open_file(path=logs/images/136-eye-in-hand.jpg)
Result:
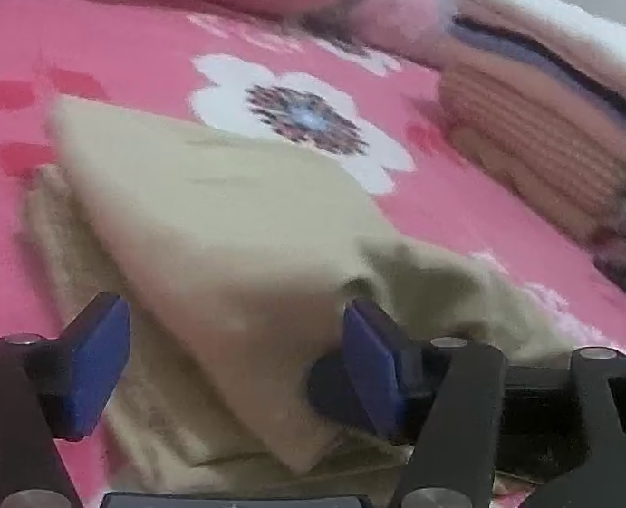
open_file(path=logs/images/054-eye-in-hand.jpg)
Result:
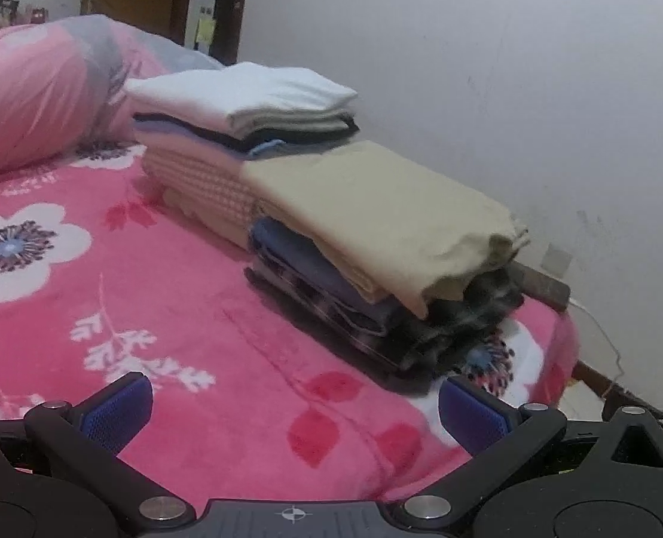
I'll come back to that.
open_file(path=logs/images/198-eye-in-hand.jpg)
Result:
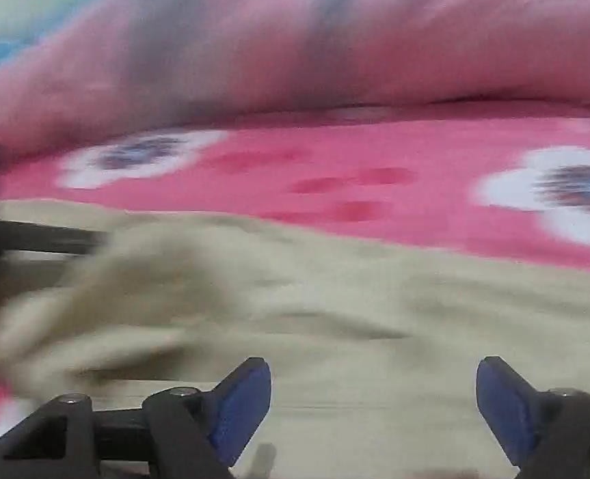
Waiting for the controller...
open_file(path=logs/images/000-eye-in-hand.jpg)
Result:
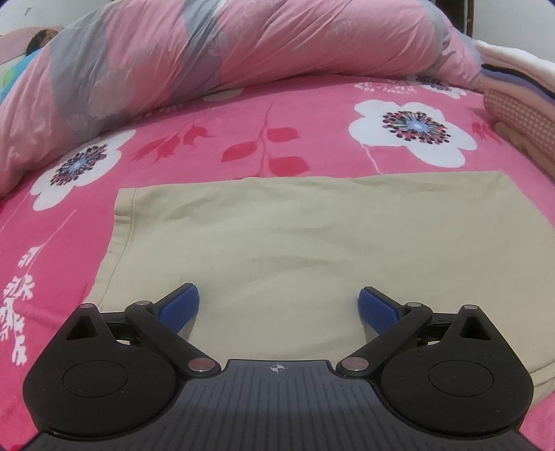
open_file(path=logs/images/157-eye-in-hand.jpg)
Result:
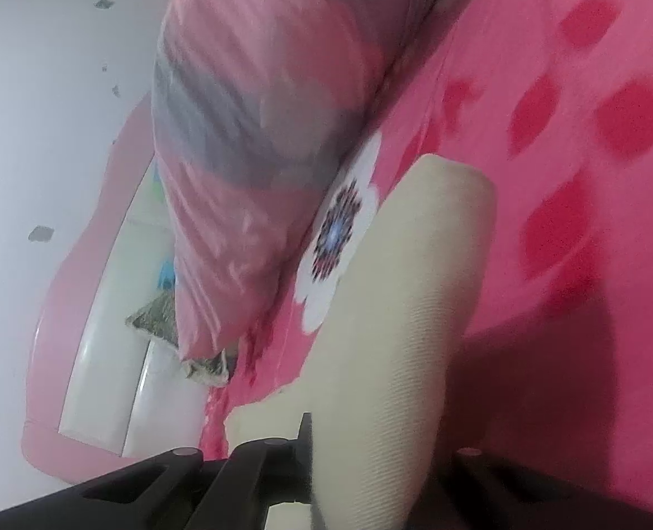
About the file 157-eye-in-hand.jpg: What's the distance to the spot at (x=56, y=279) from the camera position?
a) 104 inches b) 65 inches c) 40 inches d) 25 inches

c

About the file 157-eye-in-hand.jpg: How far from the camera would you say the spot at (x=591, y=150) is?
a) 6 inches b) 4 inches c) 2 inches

a

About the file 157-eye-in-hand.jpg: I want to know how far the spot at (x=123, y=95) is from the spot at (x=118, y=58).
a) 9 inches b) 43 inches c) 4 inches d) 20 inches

a

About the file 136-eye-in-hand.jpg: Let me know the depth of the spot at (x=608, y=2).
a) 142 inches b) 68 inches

b

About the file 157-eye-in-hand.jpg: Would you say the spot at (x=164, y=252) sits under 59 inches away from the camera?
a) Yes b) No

a

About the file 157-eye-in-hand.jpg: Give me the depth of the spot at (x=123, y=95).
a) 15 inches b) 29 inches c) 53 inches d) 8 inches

c

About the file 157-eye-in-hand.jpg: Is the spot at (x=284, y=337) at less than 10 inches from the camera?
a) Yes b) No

b

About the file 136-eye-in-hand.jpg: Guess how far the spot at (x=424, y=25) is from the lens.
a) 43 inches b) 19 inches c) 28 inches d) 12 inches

a

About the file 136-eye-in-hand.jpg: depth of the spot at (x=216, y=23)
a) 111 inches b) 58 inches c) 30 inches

c

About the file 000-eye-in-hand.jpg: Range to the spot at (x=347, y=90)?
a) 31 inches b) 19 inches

b

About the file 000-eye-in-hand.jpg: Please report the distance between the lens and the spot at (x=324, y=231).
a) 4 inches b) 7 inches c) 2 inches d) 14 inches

b

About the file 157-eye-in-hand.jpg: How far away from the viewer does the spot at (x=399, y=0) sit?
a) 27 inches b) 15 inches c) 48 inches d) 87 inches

b

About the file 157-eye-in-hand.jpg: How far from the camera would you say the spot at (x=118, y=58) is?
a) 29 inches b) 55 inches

b

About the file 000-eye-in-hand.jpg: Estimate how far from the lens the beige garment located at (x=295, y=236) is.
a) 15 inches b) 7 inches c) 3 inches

b

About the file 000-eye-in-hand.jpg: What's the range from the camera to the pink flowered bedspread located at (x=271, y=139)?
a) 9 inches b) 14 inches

b

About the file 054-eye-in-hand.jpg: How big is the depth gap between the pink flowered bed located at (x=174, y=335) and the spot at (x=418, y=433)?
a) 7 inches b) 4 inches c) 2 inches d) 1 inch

c

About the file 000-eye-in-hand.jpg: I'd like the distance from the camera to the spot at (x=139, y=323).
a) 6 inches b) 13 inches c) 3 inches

c

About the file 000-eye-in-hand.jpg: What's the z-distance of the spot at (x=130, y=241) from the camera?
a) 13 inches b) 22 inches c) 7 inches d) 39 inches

c

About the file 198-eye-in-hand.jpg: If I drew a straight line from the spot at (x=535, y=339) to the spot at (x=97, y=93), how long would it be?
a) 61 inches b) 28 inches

b

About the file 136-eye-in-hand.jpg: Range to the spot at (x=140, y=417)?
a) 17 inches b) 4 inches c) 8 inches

c

